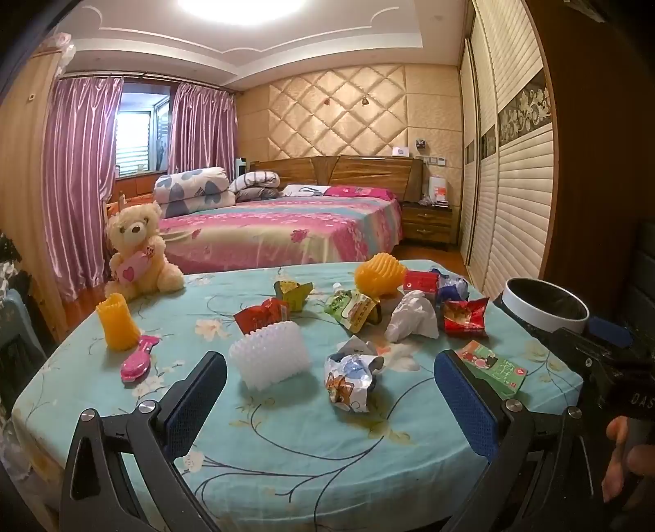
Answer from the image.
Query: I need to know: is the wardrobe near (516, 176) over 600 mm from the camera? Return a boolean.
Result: true
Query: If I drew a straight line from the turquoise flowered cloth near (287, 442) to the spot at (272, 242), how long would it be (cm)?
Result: They're about 76.6 cm apart.
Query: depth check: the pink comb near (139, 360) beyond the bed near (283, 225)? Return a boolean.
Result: false
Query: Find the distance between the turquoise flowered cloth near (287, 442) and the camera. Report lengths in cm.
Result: It's 18.7 cm away.
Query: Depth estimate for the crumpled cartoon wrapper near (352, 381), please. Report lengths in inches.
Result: The crumpled cartoon wrapper near (352, 381) sits about 9.1 in away.
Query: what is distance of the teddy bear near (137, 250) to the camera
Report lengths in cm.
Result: Around 40.6 cm.
